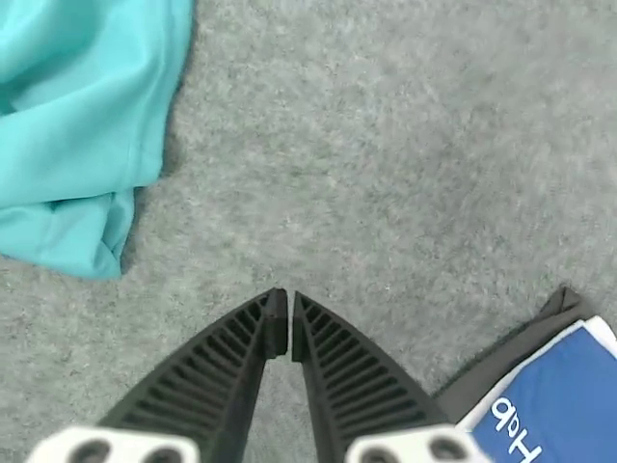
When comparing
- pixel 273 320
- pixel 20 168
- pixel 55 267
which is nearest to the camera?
pixel 273 320

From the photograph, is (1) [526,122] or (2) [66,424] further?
(1) [526,122]

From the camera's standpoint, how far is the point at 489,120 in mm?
312

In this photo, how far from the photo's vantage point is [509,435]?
0.286 meters

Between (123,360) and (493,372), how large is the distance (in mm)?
248

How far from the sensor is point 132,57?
0.251 metres

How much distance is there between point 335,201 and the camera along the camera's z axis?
11.51 inches

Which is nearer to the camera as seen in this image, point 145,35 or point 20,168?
point 20,168

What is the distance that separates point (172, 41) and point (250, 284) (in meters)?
0.154

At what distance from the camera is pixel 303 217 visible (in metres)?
0.288

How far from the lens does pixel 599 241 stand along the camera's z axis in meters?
0.337

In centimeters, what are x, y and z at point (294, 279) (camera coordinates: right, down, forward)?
(-1.6, 3.2, 29.0)

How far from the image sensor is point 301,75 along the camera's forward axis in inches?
11.16

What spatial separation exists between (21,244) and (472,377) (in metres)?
0.293

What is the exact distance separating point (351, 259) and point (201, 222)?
0.336 ft

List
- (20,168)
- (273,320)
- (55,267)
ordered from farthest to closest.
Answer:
1. (55,267)
2. (20,168)
3. (273,320)

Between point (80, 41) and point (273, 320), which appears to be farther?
point (80, 41)

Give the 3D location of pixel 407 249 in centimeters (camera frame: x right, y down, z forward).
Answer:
(6.2, 1.2, 30.4)

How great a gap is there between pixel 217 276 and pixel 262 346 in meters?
0.168

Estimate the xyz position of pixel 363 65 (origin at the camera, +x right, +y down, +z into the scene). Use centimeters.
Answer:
(3.1, -11.2, 29.1)

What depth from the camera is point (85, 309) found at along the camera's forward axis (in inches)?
10.42

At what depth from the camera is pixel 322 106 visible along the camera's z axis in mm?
287

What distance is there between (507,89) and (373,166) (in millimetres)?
115
